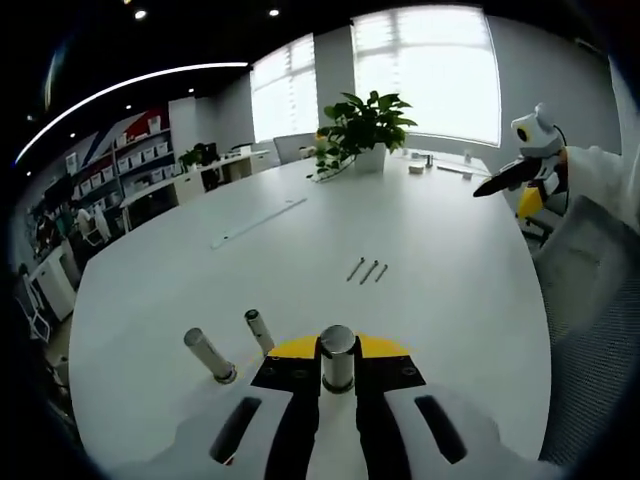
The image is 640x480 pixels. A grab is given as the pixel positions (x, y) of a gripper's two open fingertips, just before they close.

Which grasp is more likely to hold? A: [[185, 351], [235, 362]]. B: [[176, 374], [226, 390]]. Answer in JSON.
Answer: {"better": "A", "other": "misses"}

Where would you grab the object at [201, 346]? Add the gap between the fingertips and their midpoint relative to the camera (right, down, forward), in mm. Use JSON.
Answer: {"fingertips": [[193, 369], [223, 341]], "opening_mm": 43, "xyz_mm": [-113, 99, 146]}

